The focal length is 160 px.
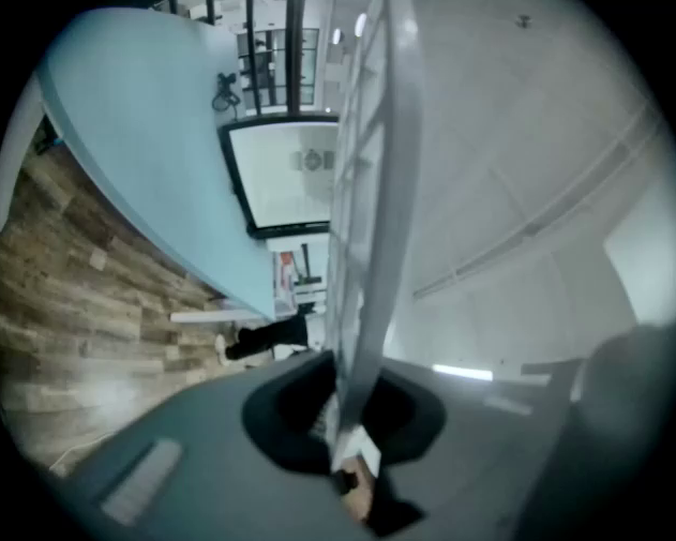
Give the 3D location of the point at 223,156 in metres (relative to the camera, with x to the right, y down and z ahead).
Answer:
(-0.351, -0.350, 0.375)

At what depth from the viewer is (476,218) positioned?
2019 millimetres

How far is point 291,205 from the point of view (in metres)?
0.70

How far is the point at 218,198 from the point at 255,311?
0.46 meters

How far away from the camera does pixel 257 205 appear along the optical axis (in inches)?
25.71

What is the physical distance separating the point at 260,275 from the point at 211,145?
1.847 ft

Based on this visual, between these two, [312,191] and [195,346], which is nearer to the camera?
[312,191]

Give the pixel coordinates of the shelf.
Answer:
[370, 211]

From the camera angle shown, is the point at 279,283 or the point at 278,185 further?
the point at 279,283

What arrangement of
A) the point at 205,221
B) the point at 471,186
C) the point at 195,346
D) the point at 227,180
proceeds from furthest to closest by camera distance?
1. the point at 471,186
2. the point at 195,346
3. the point at 227,180
4. the point at 205,221

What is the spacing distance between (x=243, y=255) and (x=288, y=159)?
44.0 cm

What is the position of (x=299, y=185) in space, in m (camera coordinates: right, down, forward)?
(-0.181, -0.399, 0.701)

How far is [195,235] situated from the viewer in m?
0.28

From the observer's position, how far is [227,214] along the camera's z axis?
0.43 m

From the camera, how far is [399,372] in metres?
0.07

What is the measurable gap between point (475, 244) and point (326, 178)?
263.7 cm

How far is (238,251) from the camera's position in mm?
504

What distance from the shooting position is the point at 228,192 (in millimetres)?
434
